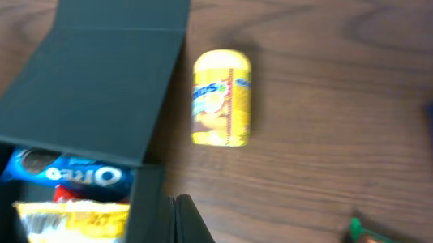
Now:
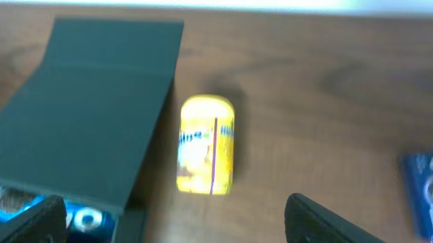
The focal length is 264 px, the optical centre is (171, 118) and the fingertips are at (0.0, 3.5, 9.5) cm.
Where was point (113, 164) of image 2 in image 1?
[128, 121]
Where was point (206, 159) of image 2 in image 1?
[221, 113]
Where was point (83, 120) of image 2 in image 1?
[96, 82]
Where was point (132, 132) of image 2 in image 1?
[145, 90]
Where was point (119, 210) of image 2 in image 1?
[137, 164]
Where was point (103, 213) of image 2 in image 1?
[122, 170]
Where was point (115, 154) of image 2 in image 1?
[130, 112]
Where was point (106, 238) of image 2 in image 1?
[126, 192]
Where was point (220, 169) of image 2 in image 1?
[236, 122]
